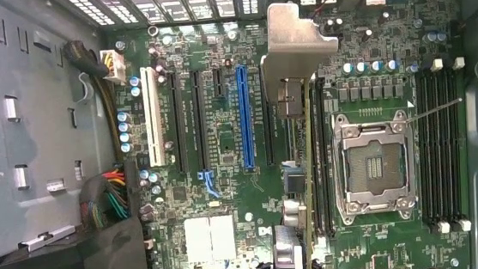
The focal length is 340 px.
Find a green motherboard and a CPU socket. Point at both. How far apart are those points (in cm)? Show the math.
Green motherboard: pixel (212, 205), depth ~ 31.3 cm
CPU socket: pixel (374, 178), depth ~ 31.5 cm
Difference across the image ~ 15.3 cm
Depth difference = 31.5 - 31.3 = 0.2 cm
Distance = sqrt(difference across the image**2 + depth difference**2) = sqrt(15.3**2 + 0.2**2) = 15.3 cm
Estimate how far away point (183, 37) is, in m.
0.301
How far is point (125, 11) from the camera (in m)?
0.265
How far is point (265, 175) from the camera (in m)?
0.313
